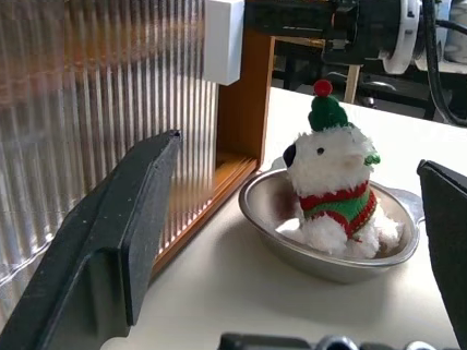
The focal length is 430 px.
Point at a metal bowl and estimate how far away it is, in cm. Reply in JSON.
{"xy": [267, 197], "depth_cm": 39.8}
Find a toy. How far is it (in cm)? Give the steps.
Location: (331, 161)
Edge pixels: (293, 186), (379, 158)
Size in the image = √((379 - 293)² + (186 - 158)²) = 90 px
Physical size ≈ 7.1 cm
Distance from the camera = focal length × physical size / size in the image = 430 × 7.1 / 90 = 33.9 cm
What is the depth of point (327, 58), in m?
0.309
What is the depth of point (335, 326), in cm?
30.6
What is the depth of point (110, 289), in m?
0.070
